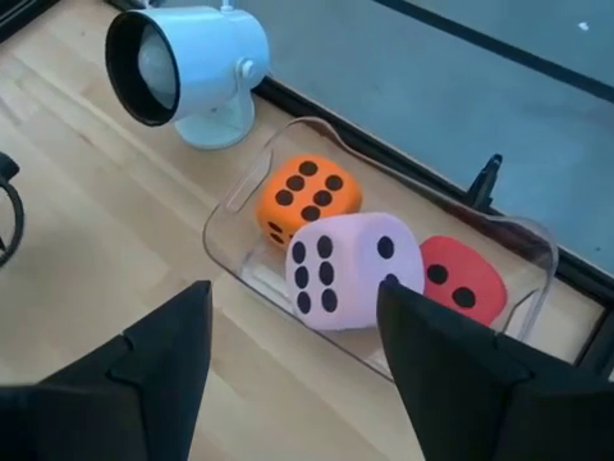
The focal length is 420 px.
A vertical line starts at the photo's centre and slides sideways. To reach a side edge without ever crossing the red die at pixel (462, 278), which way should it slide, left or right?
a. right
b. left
b.

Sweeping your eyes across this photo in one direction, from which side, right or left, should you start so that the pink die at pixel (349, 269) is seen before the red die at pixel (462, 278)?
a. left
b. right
a.

